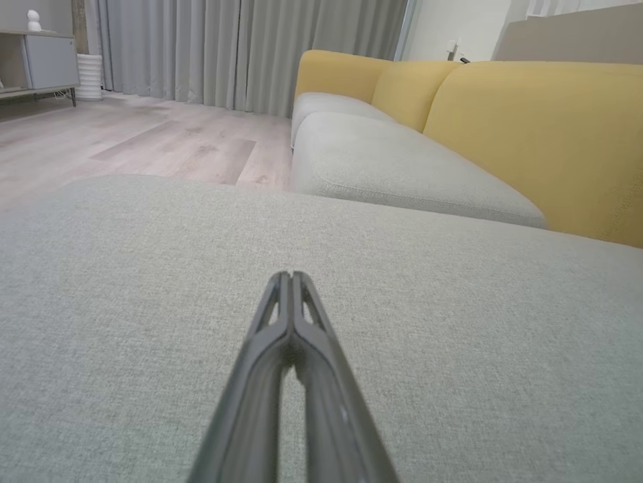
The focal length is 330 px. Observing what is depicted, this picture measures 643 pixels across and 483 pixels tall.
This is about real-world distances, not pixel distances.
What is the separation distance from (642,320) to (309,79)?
289.8 cm

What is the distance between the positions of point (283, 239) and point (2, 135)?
210.9 centimetres

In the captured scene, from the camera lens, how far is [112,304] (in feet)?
0.681

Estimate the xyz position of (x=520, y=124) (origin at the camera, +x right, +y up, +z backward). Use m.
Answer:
(0.569, 0.335, -0.994)

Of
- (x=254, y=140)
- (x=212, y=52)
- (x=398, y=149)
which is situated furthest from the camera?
(x=212, y=52)

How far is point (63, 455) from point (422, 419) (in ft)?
0.603

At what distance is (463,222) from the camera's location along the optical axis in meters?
0.466

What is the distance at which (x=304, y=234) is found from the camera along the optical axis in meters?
0.340

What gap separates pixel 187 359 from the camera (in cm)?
18.5

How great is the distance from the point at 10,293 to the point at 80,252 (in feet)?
0.199

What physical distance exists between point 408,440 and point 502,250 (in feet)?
0.930

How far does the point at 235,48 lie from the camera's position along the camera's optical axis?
3222mm

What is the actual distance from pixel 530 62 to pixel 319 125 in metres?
0.694

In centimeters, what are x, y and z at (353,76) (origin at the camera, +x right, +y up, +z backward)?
(24.8, 131.6, -269.1)

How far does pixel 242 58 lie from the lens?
3.270m

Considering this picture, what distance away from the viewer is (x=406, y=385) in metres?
0.201

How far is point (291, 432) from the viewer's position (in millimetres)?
164

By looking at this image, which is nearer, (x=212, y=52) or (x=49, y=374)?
(x=49, y=374)

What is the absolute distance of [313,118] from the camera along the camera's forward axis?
1.363 m

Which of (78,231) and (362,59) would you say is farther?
(362,59)

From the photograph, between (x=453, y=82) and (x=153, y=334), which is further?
(x=453, y=82)

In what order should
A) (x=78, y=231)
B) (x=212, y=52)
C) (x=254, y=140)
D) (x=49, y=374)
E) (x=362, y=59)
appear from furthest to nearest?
(x=212, y=52) > (x=362, y=59) > (x=254, y=140) > (x=78, y=231) > (x=49, y=374)

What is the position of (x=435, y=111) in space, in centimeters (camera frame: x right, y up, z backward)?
(51.4, 59.5, -156.5)
